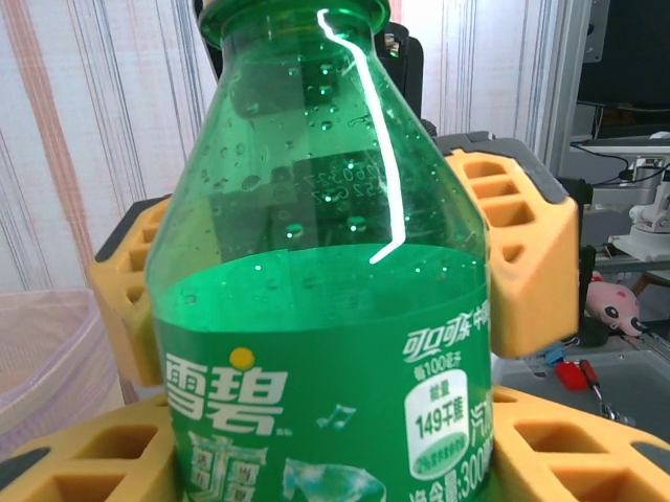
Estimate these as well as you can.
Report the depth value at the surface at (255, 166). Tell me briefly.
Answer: The depth of the surface at (255, 166) is 2.4 in.
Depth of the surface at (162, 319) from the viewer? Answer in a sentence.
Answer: The distance from the camera to the surface at (162, 319) is 2.5 in.
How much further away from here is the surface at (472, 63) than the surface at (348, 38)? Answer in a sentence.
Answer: Along the depth axis, the surface at (472, 63) lies beyond the surface at (348, 38) by 21.5 in.
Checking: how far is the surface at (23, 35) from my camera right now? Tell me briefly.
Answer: The surface at (23, 35) is at a depth of 22.3 in.
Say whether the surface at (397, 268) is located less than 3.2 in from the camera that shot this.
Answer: Yes
